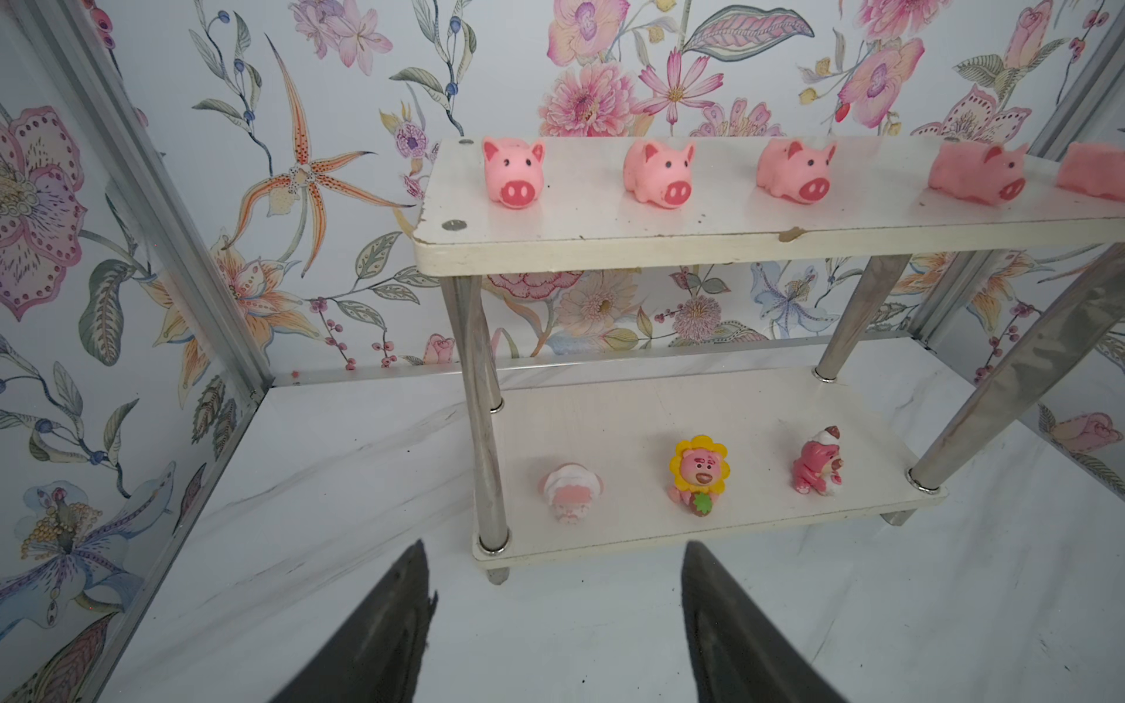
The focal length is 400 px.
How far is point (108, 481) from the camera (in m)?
0.400
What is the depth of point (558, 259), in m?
0.188
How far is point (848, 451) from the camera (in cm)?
45.1
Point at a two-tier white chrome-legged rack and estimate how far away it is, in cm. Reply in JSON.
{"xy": [615, 426], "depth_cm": 47.0}
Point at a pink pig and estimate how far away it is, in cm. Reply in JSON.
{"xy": [513, 162], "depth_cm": 19.9}
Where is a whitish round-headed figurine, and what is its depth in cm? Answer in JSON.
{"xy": [572, 487], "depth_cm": 34.8}
